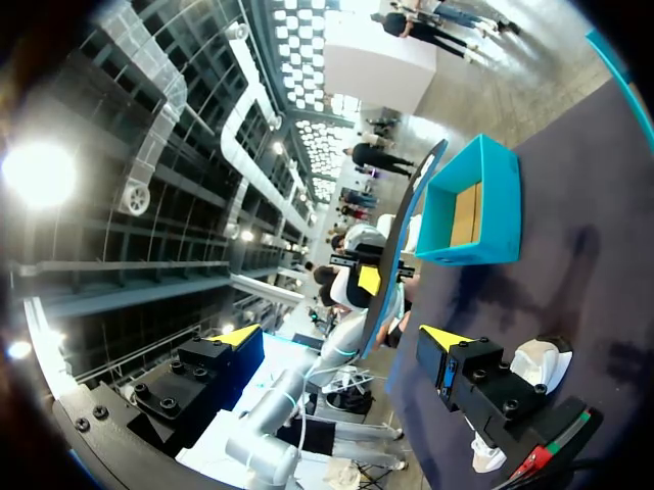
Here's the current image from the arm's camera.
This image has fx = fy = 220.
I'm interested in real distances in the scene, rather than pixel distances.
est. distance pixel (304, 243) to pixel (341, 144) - 13 feet
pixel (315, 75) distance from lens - 16 feet
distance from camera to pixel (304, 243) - 26 feet
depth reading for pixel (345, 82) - 15 feet
